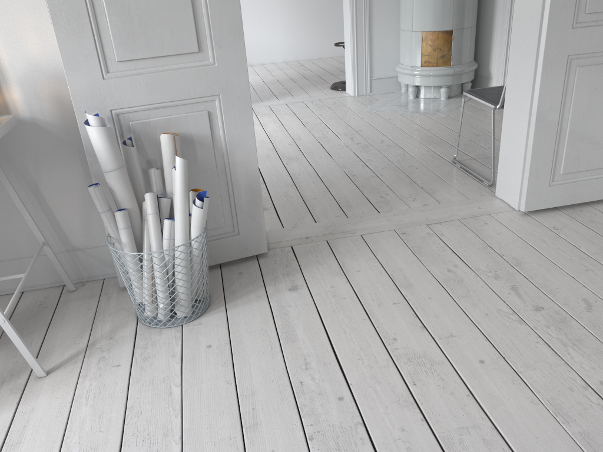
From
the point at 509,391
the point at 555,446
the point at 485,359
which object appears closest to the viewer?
the point at 555,446

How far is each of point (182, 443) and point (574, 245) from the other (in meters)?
1.86

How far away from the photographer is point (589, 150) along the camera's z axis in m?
2.55

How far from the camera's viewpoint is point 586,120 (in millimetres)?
2478

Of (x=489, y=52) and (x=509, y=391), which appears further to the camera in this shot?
(x=489, y=52)

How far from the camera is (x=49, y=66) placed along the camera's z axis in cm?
198

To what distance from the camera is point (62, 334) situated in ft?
6.57

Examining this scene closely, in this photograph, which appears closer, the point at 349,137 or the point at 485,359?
the point at 485,359

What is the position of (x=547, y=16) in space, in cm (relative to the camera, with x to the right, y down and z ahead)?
(105, -89, 223)

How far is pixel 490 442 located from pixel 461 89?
430cm

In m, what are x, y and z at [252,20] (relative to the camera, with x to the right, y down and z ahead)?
(-0.71, -2.92, 7.50)

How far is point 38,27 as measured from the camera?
192cm

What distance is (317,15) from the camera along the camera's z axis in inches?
301

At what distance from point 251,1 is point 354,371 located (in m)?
6.80

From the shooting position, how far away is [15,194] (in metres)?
2.07

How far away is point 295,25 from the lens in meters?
7.64

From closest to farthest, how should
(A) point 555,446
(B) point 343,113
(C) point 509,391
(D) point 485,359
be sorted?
1. (A) point 555,446
2. (C) point 509,391
3. (D) point 485,359
4. (B) point 343,113

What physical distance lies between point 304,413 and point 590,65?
2005mm

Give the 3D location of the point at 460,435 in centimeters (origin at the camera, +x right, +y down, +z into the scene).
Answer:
(44, 59, 145)

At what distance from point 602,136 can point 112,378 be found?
7.97 feet

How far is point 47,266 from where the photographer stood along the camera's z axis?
230 cm

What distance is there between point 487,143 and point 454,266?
1.77 metres

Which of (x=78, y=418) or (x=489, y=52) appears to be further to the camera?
(x=489, y=52)
